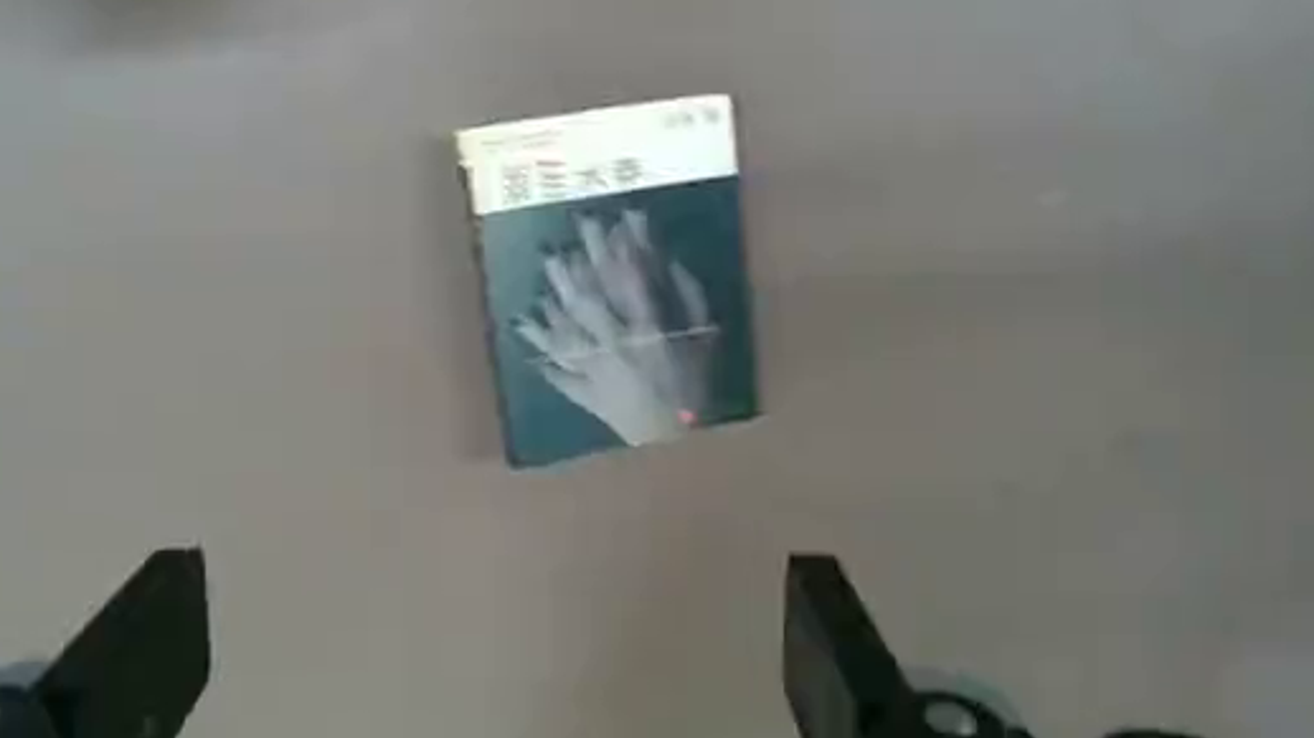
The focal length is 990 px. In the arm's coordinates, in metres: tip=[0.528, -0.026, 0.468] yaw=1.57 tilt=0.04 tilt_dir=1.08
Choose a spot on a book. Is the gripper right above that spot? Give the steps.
Book: pixel (604, 209)
Where the gripper would land: (529, 230)
Offset right in the image ~ 0.045 m
Offset up in the image ~ 0.012 m
Image right, in the arm's axes = (cos(yaw), sin(yaw)) = (cos(1.57), sin(1.57)) = (0.001, 1.000)
Image up, in the arm's axes = (-sin(yaw), cos(yaw)) = (-1.000, 0.001)
Move = offset right * image right + offset up * image up = 0.045 * (0.001, 1.000) + 0.012 * (-1.000, 0.001) = (-0.012, 0.045) m
New position = tip + move = (0.528, -0.026) + (-0.012, 0.045) = (0.516, 0.019) m
Distance to move = sqrt((-0.012)**2 + 0.045**2) = 0.047 m
Lined up (within 0.02 m)? 0.047 >= 0.02, so no
